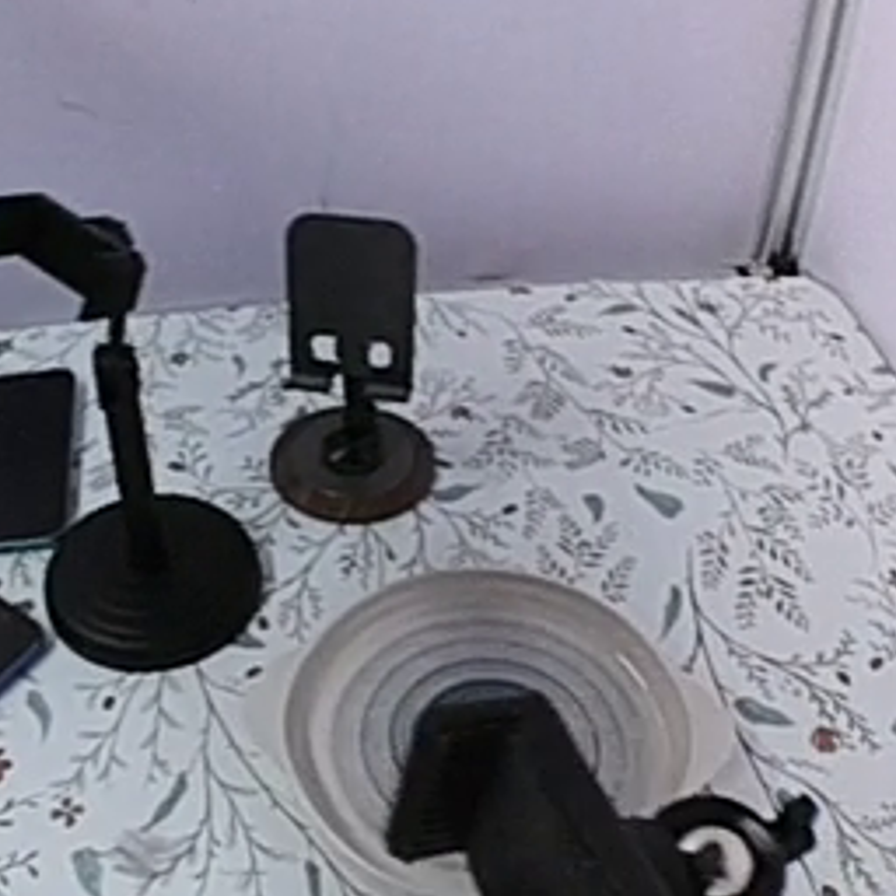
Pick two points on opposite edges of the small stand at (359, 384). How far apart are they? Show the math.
Physical size: about 16.3 cm
Endpoints: (349, 524), (371, 223)
Size in pixels = sqrt((371 - 349)^2 + (524 - 223)^2) = 302 px
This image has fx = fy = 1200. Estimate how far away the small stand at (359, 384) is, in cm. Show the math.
Depth = focal length * physical size / size in pixels = 1200 * 16.3 / 302 = 64.8 cm
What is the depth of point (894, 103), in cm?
68.8
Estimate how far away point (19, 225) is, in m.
0.458
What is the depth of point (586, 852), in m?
0.171
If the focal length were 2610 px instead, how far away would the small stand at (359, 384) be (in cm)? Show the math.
Depth = focal length * physical size / size in pixels = 2610 * 16.3 / 302 = 140.9 cm
